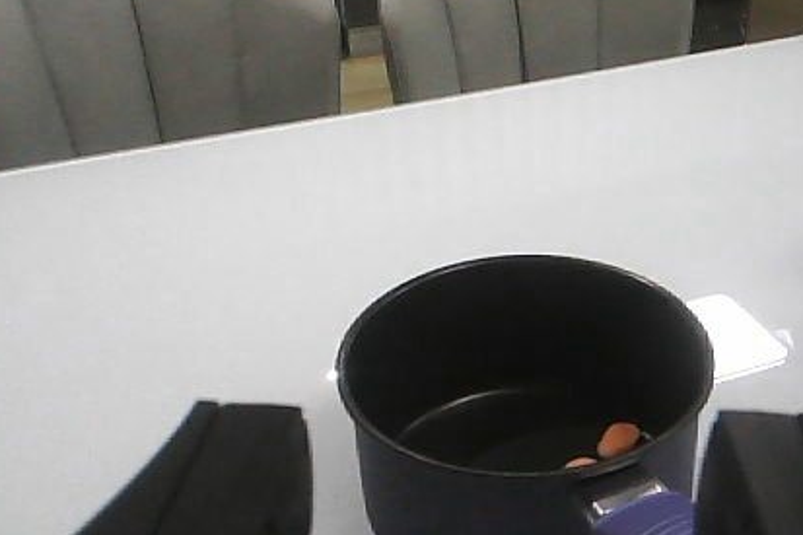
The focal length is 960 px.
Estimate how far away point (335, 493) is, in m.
0.477
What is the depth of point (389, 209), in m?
0.747
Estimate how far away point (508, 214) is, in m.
0.734
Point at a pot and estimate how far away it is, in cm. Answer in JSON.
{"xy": [488, 372], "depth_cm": 52.1}
